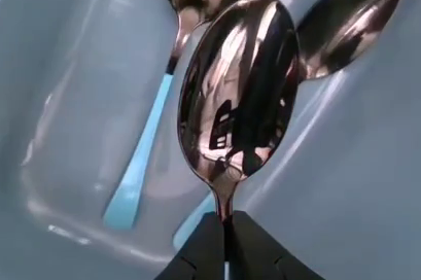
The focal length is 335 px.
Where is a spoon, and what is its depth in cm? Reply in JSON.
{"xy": [241, 82], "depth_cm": 9.4}
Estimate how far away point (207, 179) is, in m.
0.101
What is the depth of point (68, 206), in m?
0.221
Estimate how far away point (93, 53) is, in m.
0.186
